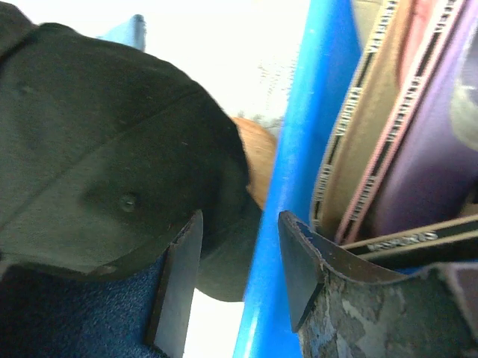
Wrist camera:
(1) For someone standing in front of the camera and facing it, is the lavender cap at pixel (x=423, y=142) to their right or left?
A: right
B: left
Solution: B
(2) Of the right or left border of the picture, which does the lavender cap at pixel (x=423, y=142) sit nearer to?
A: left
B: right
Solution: B
